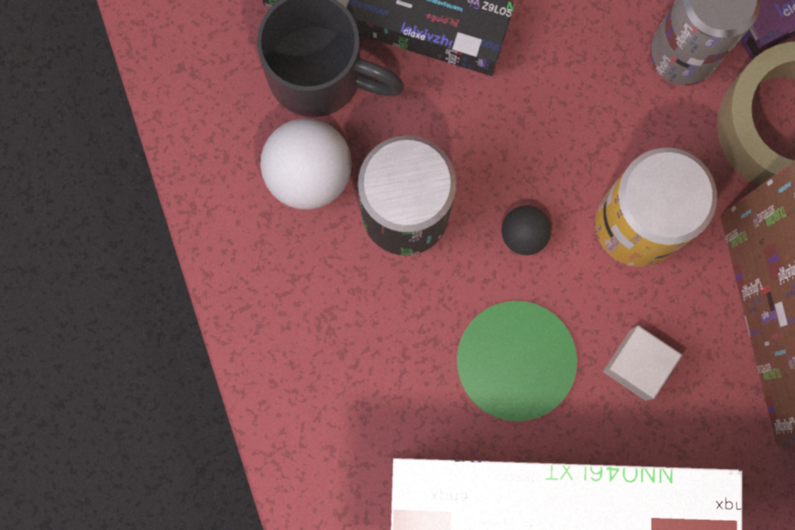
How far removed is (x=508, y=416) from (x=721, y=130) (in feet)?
0.879

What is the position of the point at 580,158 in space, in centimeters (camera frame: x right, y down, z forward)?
(13.9, -8.1, 108.3)

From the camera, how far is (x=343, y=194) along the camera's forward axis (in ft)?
3.539

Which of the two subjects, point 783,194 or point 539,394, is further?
point 539,394

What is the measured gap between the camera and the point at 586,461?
3.454ft

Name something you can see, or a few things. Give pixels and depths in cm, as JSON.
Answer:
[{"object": "block", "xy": [642, 363], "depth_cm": 102.5}, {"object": "ball", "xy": [305, 163], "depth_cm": 101.4}]

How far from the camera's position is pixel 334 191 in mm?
1033

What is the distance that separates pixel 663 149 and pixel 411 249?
0.647 feet

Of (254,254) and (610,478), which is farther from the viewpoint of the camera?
(254,254)

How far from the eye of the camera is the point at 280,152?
101.9 centimetres

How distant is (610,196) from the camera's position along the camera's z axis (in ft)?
3.281

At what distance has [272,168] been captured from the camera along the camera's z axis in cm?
102.3

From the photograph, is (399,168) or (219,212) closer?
(399,168)

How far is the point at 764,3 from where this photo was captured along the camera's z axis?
1.062 meters

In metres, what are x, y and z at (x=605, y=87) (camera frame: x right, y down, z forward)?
(0.159, -0.136, 1.091)

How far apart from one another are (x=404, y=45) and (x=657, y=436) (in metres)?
0.349

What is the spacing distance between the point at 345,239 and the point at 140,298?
0.740 metres

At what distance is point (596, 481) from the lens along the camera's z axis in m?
0.767
